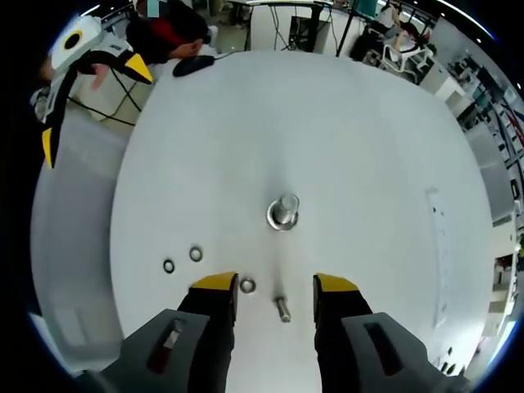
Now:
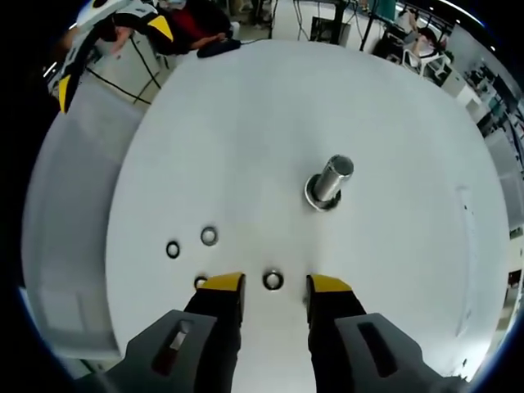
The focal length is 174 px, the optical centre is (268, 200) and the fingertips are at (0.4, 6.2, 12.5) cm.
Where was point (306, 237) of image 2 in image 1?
[272, 252]
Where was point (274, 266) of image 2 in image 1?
[249, 275]
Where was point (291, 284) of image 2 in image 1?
[263, 290]
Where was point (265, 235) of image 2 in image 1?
[240, 252]
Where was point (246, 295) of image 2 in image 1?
[238, 296]
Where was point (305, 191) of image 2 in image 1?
[268, 216]
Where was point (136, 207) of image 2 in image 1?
[131, 231]
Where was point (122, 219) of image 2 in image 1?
[120, 241]
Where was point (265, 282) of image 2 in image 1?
[241, 287]
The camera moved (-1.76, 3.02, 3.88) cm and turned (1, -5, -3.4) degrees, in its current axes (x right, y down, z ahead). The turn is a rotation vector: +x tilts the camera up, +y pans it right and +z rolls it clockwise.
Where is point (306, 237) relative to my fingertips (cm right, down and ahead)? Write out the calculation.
Match in image 1: (272, 252)
Lens distortion: small
Without the rotation = (272, 252) rotated by (-1, 5, 3.4) degrees = (284, 256)
Shift in x = 284 − 306 = -22 px
Pixels from centre = 284 − 268 = 16 px
Depth = (focal length × move right − pixels from centre × move ahead) ÷ shift = (174 × (-1.76) − 16 × 3.88) ÷ (-22) = (-306.24 − 62.08) ÷ (-22) = -368.32 ÷ (-22) = 16.7 cm
Right of the camera ≈ 3.8 cm
Down from the camera ≈ 3.7 cm
Offset = (right, down, depth) − fingertips = (3.8, 3.7, 16.7) − (0.4, 6.2, 12.5) = (3.4, -2.5, 4.2) cm
Between the fingers? no
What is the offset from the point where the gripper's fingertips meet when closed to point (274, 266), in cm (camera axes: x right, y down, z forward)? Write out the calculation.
Match in image 1: (249, 275)
Lens distortion: too large to triangulate
Depth ≈ 15.0 cm
Right of the camera ≈ 0.6 cm
Down from the camera ≈ 6.0 cm
Offset = (right, down, depth) − fingertips = (0.6, 6.0, 15.0) − (0.4, 6.2, 12.5) = (0.2, -0.2, 2.5) cm
Between the fingers? no
